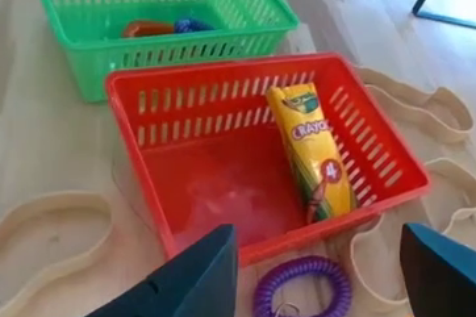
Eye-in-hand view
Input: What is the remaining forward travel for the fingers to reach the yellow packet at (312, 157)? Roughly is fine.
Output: Approx. 14 centimetres.
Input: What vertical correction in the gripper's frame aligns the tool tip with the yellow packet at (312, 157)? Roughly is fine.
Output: Down: 3 centimetres.
